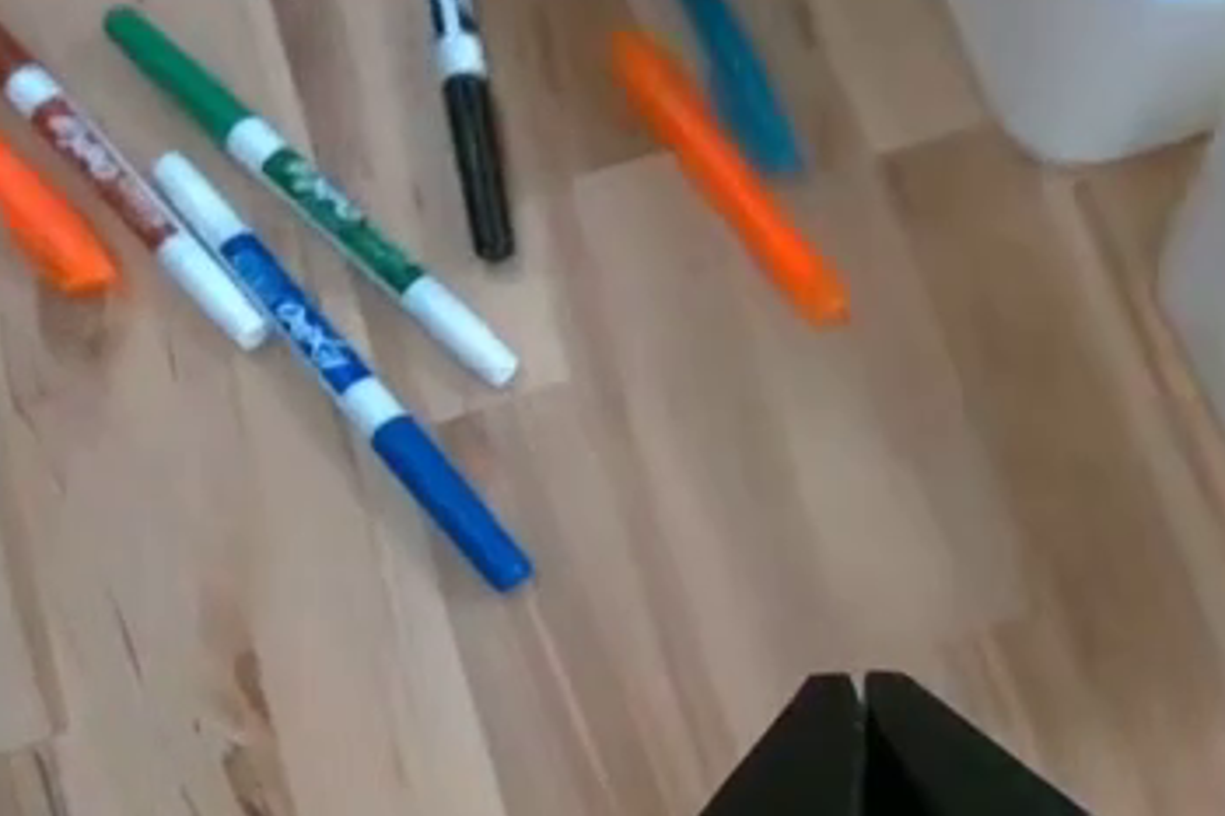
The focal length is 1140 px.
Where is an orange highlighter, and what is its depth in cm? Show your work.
Location: (663, 96)
Edge pixels: (618, 32), (835, 325)
Span in the image = √((835 − 618)² + (325 − 32)²) = 365 px
Real span ≈ 9.2 cm
Depth = focal length × real span ÷ span in the image = 1140 × 9.2 ÷ 365 = 28.7 cm
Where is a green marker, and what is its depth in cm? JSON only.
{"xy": [183, 78], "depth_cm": 27.5}
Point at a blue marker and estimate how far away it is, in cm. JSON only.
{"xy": [369, 404], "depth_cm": 25.8}
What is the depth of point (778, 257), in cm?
27.0
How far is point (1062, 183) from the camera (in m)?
0.282
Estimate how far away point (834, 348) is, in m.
0.273
